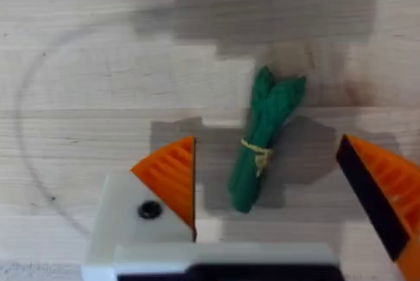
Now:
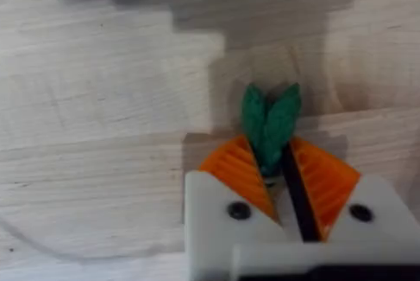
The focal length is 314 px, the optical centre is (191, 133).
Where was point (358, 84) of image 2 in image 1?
[365, 82]
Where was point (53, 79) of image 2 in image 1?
[111, 54]
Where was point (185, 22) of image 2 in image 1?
[222, 16]
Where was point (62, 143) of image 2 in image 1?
[110, 108]
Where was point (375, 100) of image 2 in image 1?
[380, 98]
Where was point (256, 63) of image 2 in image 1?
[278, 56]
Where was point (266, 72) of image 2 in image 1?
[285, 64]
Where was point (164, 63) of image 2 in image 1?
[201, 49]
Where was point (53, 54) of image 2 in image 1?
[115, 34]
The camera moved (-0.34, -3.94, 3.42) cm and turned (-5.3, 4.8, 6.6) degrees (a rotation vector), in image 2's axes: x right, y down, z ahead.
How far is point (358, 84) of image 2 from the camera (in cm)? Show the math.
In image 1: (365, 82)
Lens distortion: small
Without the rotation = (365, 82) rotated by (5.3, -4.8, -6.6) degrees = (327, 36)
Disparity in y = 36 - 84 = -48 px
Pixels from centre = 36 - 133 = -97 px
Depth = (focal length * move down - pixels from centre * move ahead) / disparity = (314 * (-3.94) - (-97) * 3.42) / (-48) = (-1237.16 - (-331.74)) / (-48) = -905.42 / (-48) = 18.9 cm
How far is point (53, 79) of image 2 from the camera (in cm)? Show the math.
In image 1: (111, 54)
Lens distortion: small
Without the rotation = (111, 54) rotated by (5.3, -4.8, -6.6) degrees = (69, 32)
Disparity in y = 32 - 79 = -47 px
Pixels from centre = 32 - 133 = -101 px
Depth = (focal length * move down - pixels from centre * move ahead) / disparity = (314 * (-3.94) - (-101) * 3.42) / (-47) = (-1237.16 - (-345.42)) / (-47) = -891.74 / (-47) = 19.0 cm
